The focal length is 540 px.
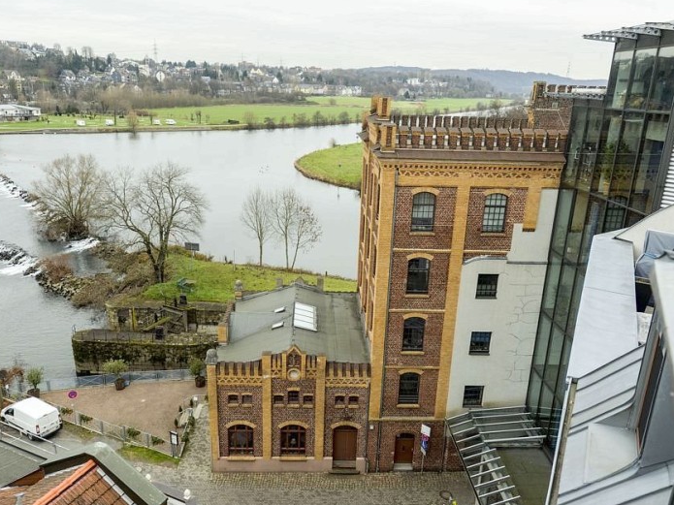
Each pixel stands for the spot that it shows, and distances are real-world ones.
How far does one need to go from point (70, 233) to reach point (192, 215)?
19184mm

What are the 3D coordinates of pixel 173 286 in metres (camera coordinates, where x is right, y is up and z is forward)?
(-13.88, -2.88, 45.50)

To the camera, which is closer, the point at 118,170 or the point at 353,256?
the point at 353,256

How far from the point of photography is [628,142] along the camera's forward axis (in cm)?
1687

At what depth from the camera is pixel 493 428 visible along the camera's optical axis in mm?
23109

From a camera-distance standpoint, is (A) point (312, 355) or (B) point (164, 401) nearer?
(A) point (312, 355)

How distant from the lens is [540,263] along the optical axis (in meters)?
22.4

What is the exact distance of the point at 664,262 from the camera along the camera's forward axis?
176 inches

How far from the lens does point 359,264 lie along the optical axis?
30317mm

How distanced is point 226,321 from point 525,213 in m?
14.3

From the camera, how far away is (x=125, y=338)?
37013 millimetres

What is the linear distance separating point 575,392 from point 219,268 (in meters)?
48.0

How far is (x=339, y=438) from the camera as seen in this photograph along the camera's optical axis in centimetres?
2415

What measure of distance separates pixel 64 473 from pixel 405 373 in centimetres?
1393

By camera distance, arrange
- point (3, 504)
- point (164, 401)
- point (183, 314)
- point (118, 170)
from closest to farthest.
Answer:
point (3, 504) < point (164, 401) < point (183, 314) < point (118, 170)

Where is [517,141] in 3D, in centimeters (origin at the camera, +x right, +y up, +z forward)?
(686, 424, 2108)

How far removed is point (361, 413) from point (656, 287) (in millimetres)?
20856

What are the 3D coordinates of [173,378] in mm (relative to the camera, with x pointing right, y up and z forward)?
(-9854, -7577, 32158)

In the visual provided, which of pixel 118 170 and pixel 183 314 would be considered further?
pixel 118 170

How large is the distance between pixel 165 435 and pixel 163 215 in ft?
89.0

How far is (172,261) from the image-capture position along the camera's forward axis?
52889mm

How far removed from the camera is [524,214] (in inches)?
860

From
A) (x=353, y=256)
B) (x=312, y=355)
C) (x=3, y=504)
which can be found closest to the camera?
(x=3, y=504)
